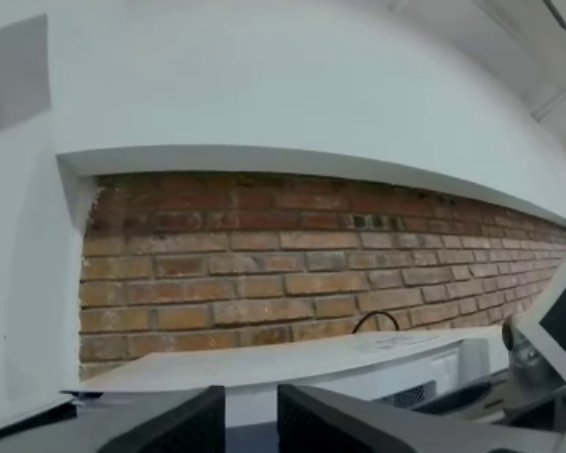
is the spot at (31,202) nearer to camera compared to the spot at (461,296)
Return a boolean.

True

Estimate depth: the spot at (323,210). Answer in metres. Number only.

0.686

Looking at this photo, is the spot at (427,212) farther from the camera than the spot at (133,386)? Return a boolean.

True

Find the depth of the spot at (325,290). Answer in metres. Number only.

0.584

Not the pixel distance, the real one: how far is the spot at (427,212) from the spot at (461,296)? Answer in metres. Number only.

0.318

